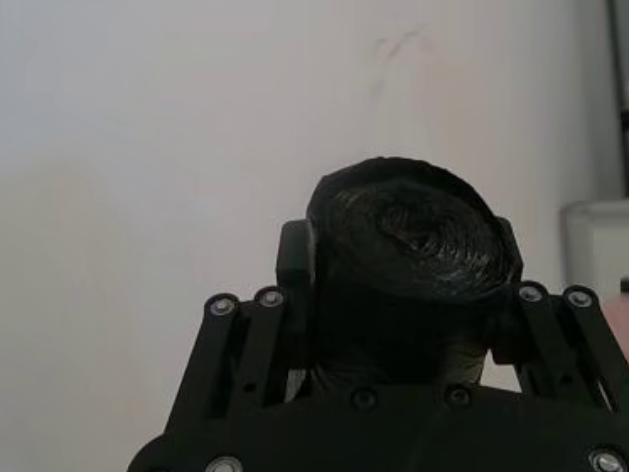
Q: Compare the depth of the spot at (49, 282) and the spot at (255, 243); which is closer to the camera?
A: The spot at (49, 282)
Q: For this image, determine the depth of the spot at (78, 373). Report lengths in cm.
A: 25.6 cm
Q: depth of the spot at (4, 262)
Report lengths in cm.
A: 23.2 cm
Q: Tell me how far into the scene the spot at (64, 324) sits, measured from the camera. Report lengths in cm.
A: 25.3 cm
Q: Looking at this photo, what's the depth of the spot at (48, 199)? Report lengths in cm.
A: 24.5 cm
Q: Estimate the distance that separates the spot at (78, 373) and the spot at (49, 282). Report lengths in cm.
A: 3.6 cm
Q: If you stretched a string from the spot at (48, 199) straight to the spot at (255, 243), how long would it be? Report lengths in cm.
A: 12.2 cm
